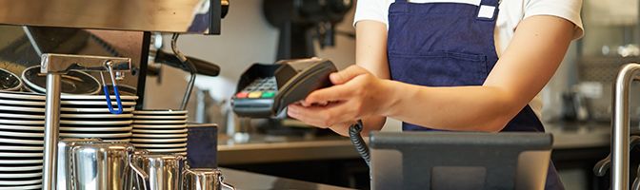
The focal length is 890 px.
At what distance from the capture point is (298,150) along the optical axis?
3.22 metres

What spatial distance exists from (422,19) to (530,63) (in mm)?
354

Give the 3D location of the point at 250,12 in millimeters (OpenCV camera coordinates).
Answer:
(-300, -353, 3830)

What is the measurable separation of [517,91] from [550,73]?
113 mm

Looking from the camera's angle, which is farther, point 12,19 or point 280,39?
point 280,39

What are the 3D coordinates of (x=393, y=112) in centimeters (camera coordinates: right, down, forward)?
(10, 2, 119)

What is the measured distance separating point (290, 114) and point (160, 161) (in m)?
0.22

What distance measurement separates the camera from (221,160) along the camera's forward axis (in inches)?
117

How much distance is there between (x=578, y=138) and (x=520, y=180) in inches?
124

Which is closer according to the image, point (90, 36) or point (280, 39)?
point (90, 36)

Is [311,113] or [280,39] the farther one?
[280,39]

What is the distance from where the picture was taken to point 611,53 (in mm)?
4996

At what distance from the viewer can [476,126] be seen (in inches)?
52.4

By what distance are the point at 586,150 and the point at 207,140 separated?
2.78 metres

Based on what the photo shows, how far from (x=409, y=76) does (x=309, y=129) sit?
1940 millimetres

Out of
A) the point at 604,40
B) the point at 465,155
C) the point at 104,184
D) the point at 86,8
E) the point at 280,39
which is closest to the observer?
the point at 465,155

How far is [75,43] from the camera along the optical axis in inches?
62.4

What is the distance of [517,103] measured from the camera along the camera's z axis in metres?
1.37

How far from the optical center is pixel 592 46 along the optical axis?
5.07m

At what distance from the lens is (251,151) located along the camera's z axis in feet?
10.1

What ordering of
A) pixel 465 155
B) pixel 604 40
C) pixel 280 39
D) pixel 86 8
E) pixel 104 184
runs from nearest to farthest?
1. pixel 465 155
2. pixel 104 184
3. pixel 86 8
4. pixel 280 39
5. pixel 604 40

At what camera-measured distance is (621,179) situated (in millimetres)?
1262

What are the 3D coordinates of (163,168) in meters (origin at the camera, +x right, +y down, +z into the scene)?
(-0.21, 0.10, 1.19)
